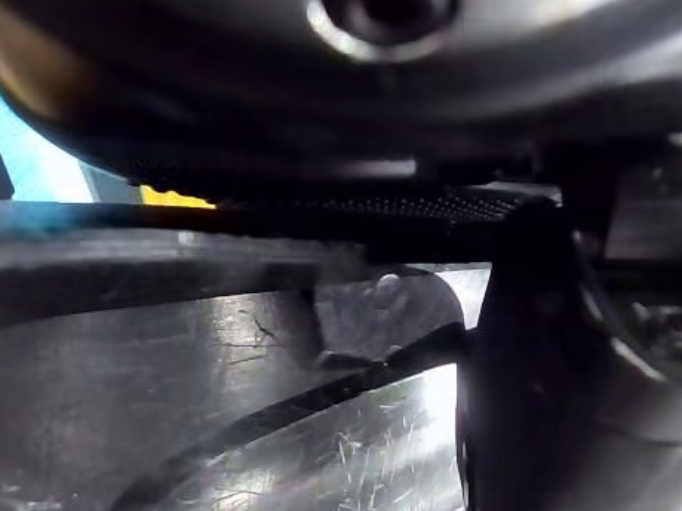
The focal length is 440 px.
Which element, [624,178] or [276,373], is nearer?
[624,178]

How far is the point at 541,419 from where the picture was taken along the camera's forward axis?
0.06 m

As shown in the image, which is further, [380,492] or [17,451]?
[380,492]

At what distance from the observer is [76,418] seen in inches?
2.75

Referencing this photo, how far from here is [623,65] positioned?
4.7 cm

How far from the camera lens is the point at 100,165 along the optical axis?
0.208ft

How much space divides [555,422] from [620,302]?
0.02 m

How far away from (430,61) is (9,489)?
0.08m

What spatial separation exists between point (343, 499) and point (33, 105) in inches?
3.36

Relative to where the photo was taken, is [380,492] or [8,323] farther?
[380,492]

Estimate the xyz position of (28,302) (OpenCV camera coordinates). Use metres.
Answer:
(-0.043, 0.007, 0.065)

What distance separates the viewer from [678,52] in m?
0.05

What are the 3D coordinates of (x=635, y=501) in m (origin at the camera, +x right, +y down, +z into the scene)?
(0.044, 0.037, 0.059)

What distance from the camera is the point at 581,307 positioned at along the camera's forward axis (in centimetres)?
5.5

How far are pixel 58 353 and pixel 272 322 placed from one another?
0.100 feet

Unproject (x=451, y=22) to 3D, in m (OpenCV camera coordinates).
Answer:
(0.012, -0.024, 0.049)

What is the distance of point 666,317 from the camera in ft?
0.17

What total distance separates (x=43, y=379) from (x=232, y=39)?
5.4 centimetres

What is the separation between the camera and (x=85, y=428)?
7.0 cm

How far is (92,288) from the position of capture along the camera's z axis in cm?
6.6
